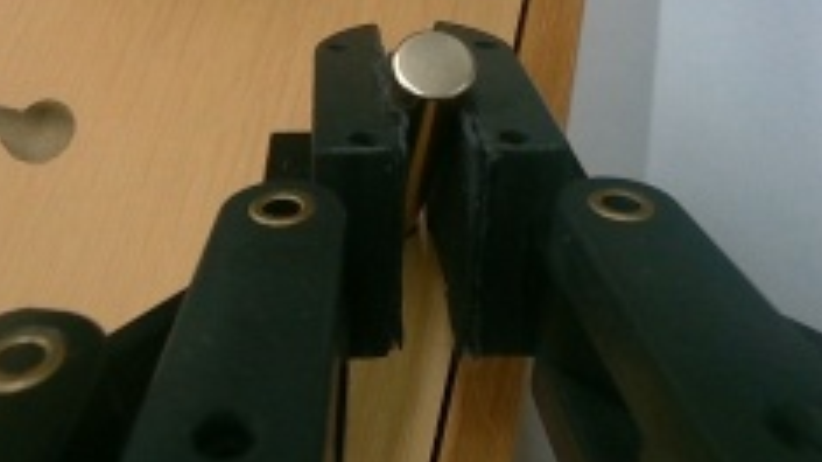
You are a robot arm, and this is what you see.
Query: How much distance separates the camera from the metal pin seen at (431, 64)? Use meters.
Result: 0.095 m
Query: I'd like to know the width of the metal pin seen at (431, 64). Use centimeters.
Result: 1.0 cm
